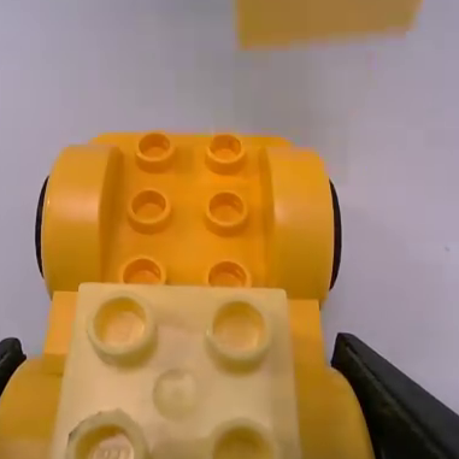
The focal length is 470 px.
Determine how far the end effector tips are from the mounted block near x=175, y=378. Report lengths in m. 0.031 metres
